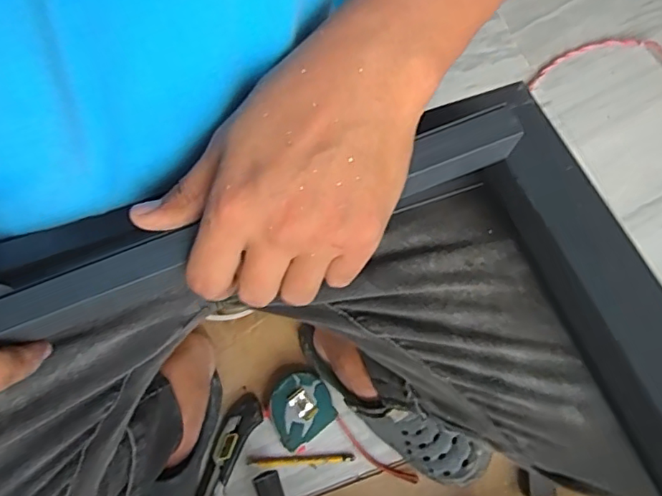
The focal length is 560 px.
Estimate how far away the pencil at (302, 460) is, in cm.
68.6
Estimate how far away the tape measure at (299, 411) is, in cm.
69.1
